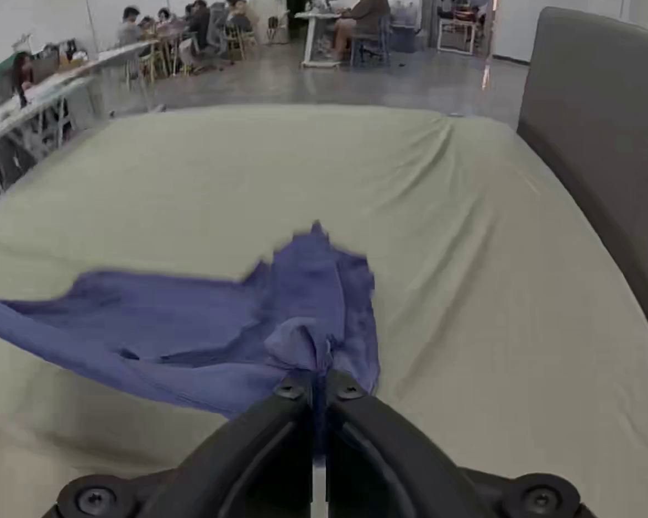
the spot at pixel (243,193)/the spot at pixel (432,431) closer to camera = spot at pixel (432,431)
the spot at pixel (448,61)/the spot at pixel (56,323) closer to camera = spot at pixel (56,323)
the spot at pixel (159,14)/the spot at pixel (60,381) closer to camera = spot at pixel (60,381)
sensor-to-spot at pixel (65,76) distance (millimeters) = 1355
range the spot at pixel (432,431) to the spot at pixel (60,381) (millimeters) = 544
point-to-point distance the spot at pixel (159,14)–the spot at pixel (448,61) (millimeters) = 5525
